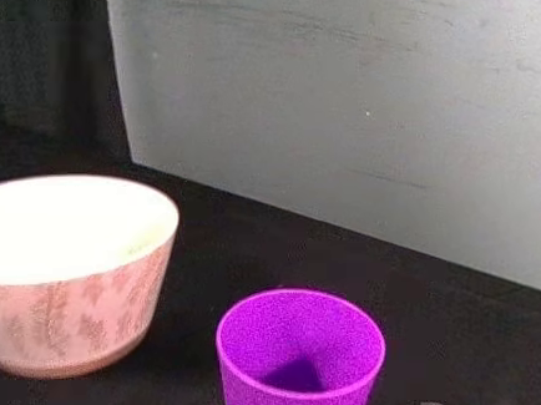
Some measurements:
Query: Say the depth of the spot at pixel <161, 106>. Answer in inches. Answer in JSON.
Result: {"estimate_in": 36.9}
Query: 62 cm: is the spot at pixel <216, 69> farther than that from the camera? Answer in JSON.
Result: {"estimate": true}
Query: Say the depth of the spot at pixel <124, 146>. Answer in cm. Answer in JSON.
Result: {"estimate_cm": 89.5}
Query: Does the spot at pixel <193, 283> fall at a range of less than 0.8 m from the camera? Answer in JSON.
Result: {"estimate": true}
